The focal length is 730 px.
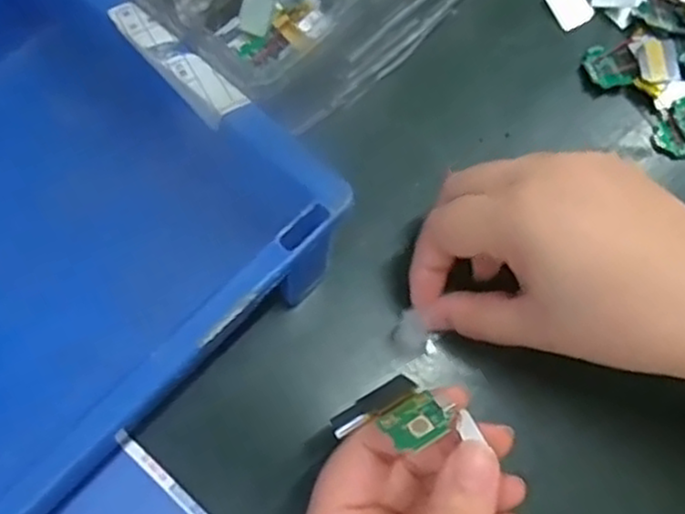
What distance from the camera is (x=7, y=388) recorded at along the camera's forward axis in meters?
0.354

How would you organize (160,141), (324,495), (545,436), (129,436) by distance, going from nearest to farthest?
(324,495) < (129,436) < (545,436) < (160,141)

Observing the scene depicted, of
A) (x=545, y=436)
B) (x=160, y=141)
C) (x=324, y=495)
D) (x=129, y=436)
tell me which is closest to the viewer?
(x=324, y=495)

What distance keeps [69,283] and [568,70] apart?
283 millimetres

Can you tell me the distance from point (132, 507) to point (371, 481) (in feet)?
0.345

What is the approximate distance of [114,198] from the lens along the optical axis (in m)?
0.375

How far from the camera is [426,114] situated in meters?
0.367

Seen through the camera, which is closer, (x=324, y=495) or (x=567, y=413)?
(x=324, y=495)

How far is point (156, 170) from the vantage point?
0.374 m

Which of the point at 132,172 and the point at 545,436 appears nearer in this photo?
the point at 545,436

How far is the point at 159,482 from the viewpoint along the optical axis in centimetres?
29.9

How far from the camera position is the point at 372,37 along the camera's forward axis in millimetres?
334

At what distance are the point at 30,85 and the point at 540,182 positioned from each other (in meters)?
0.254

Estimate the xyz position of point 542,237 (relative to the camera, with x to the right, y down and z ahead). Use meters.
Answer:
(0.073, -0.007, 0.272)

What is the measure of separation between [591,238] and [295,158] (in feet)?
0.371

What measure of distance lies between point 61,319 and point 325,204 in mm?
177

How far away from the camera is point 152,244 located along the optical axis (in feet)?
1.244

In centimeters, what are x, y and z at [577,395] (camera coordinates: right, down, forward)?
(10.7, 6.3, 34.1)

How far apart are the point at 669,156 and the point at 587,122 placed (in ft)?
0.138

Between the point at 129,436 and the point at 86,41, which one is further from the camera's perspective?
the point at 86,41

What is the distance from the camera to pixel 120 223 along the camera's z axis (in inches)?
14.83

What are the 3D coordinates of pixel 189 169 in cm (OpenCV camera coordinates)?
(-8.0, -4.6, 37.4)

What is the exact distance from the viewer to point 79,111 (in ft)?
1.196
